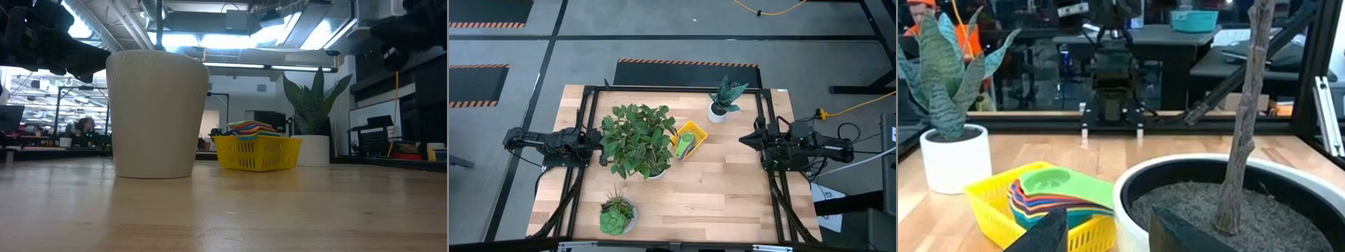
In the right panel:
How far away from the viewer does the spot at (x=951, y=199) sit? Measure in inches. 19.3 in
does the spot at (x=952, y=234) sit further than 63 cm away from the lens no
